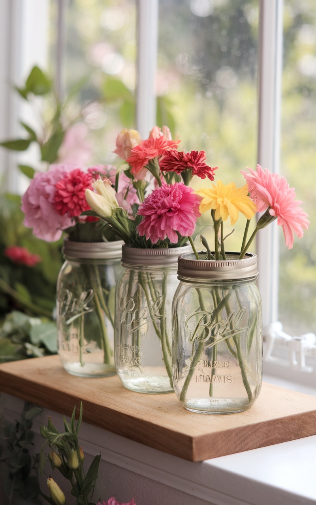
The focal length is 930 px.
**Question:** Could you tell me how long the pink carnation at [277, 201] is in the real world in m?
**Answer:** 0.072

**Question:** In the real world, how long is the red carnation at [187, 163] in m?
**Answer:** 0.050

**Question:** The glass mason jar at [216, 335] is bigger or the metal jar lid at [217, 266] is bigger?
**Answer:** glass mason jar

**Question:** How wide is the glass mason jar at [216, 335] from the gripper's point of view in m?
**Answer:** 0.079

